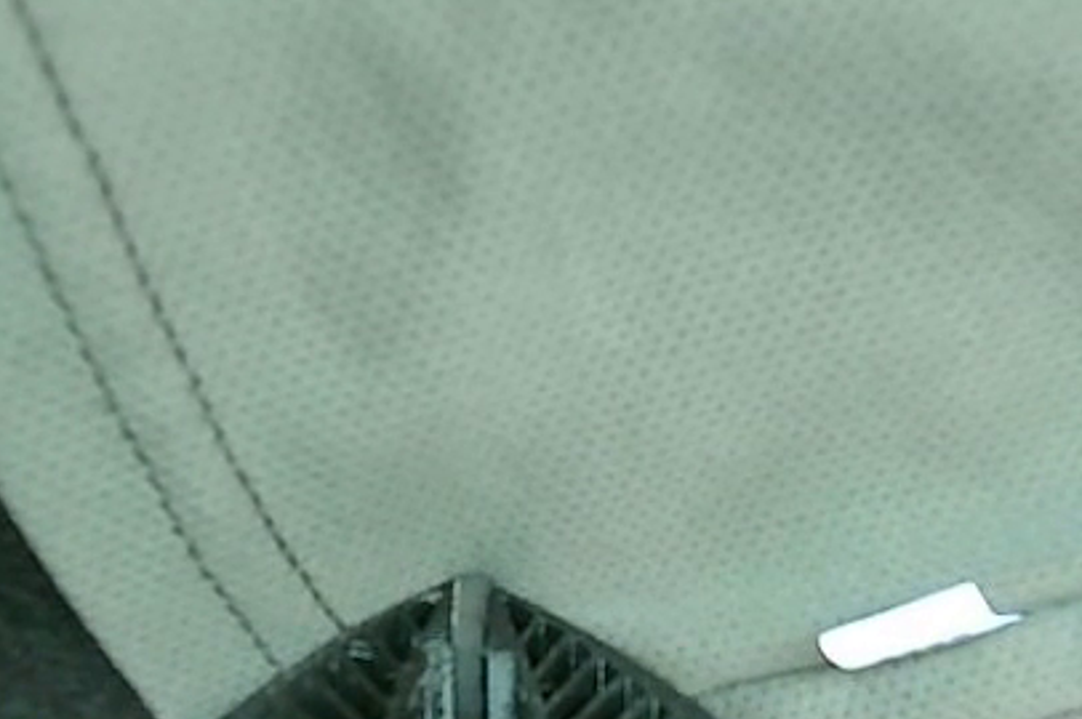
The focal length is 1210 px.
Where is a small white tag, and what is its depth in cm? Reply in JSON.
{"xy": [907, 629], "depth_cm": 14.8}
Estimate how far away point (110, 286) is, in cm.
13.4
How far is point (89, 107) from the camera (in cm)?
13.2
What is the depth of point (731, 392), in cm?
14.2
